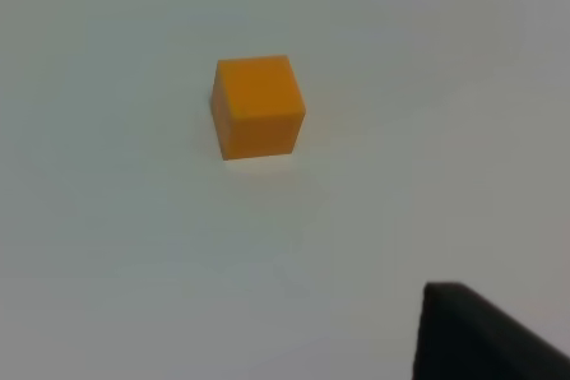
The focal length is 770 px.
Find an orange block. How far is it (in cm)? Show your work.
Pixel: (259, 109)
Edges: (253, 59), (263, 156)
Span in pixels = sqrt((263 - 253)^2 + (156 - 59)^2) = 98 px
Actual span ≈ 5.3 cm
Depth = focal length * actual span / span in pixels = 770 * 5.3 / 98 = 41.6 cm
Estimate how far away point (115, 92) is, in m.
0.445
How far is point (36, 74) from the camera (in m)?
0.449
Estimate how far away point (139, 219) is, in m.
0.393
